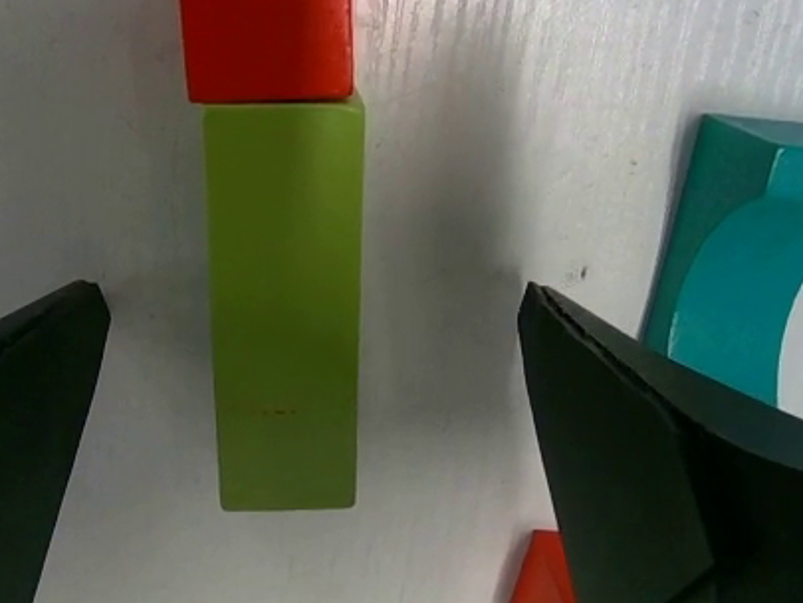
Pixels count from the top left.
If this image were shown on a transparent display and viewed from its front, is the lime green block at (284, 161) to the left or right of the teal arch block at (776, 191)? left
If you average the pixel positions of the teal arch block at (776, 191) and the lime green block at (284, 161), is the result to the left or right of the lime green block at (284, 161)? right
